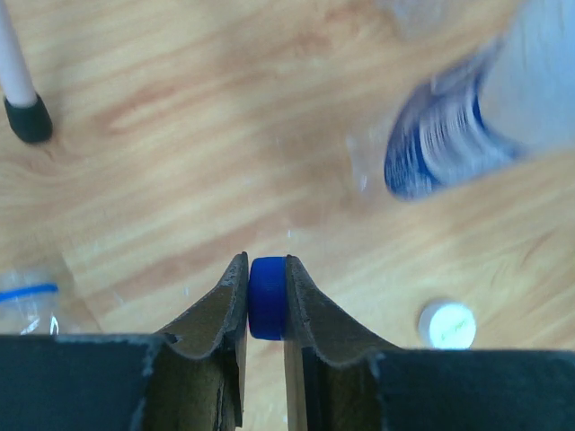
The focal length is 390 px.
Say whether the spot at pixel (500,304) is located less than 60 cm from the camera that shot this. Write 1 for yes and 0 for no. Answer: 1
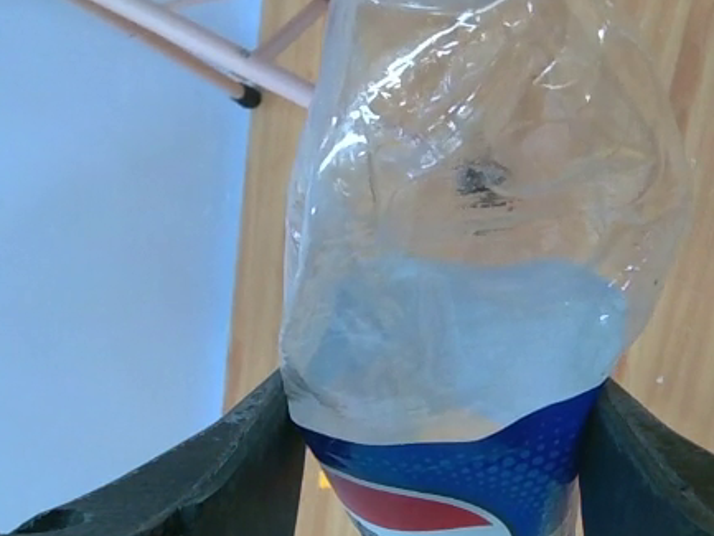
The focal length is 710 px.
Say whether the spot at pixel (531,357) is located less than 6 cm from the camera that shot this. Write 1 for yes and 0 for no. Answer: 0
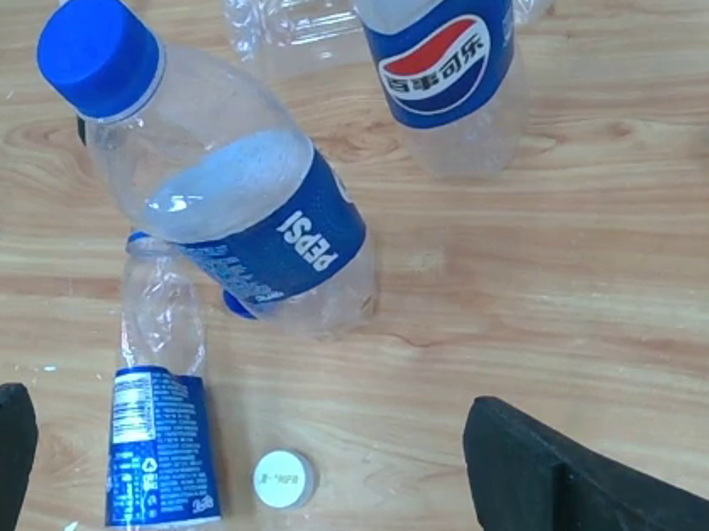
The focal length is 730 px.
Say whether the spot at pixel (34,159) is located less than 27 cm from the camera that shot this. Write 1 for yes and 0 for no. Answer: 0
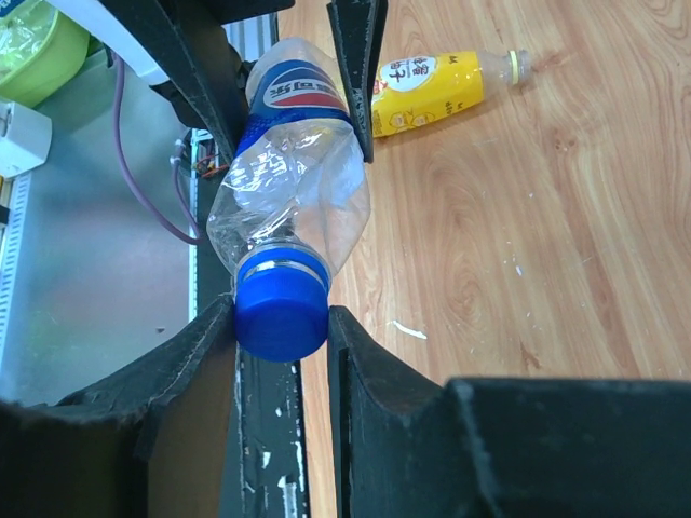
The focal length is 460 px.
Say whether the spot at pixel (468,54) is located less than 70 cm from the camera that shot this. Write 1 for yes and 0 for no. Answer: 1
